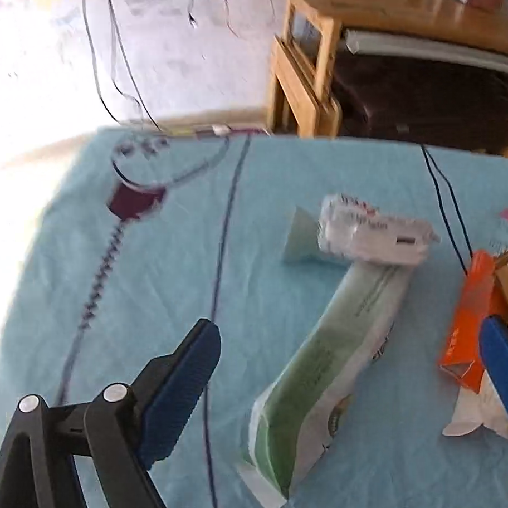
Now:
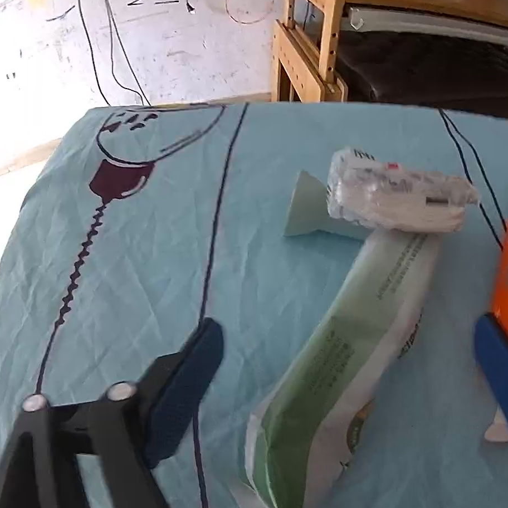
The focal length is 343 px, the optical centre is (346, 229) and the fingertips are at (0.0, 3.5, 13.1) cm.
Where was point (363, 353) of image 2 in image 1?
[342, 359]
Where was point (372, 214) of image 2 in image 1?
[354, 249]
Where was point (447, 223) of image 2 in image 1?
[414, 258]
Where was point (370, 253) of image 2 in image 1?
[351, 280]
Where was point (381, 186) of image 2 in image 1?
[361, 228]
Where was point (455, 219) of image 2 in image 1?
[421, 255]
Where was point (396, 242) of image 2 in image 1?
[372, 271]
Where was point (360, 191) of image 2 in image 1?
[344, 231]
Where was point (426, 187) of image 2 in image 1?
[398, 229]
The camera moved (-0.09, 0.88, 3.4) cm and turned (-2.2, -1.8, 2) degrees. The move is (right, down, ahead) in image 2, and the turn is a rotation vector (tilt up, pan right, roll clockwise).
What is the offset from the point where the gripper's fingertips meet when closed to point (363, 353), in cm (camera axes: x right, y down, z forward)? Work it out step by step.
In image 1: (342, 359)
Lens distortion: too large to triangulate
Depth by eye ≈ 11.1 cm
Right of the camera ≈ 0.6 cm
Down from the camera ≈ 4.2 cm
Offset = (right, down, depth) - fingertips = (0.6, 4.2, 11.1) - (0.0, 3.5, 13.1) = (0.6, 0.7, -2.0) cm
Between the fingers? yes
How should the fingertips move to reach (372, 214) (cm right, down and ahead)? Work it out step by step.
In image 1: (354, 249)
Lens distortion: small
Without the rotation = (354, 249) rotated by (2.2, 1.8, -2) degrees = (365, 235)
Parallax in y = 235 - 214 = 21 px
Pixels from centre = 235 - 229 = 6 px
Depth = (focal length * move down - pixels from centre * move ahead) / parallax = (343 * 0.88 - 6 * 3.4) / 21 = (301.84 - 20.4) / 21 = 281.44 / 21 = 13.4 cm
Right of the camera = (x - centre x) * depth / focal length = (372 - 346) * 13.4 / 343 = 1.0 cm
Down from the camera = (y - centre y) * depth / focal length = (214 - 229) * 13.4 / 343 = -0.6 cm
Offset = (right, down, depth) - fingertips = (1.0, -0.6, 13.4) - (0.0, 3.5, 13.1) = (1.0, -4.1, 0.3) cm
Between the fingers? no
